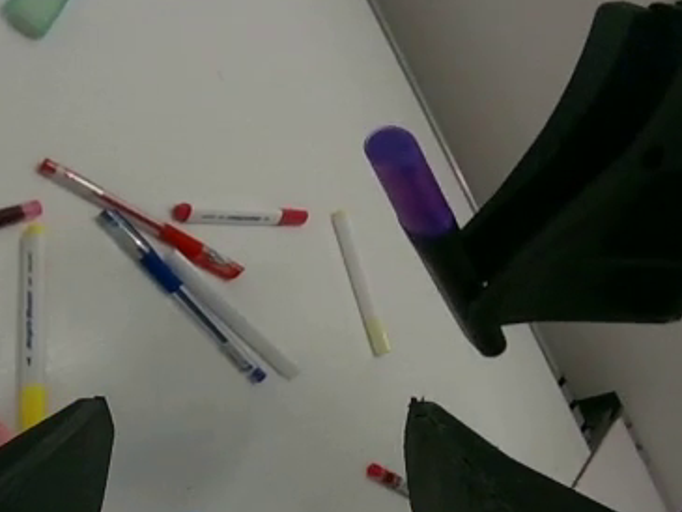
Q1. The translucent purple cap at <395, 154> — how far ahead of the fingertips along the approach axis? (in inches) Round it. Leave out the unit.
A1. 4

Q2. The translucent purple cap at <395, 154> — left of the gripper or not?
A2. no

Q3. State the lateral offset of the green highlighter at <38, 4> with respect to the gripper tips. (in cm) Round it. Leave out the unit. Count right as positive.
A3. -14

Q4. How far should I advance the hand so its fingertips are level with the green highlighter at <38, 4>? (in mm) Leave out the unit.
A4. 361

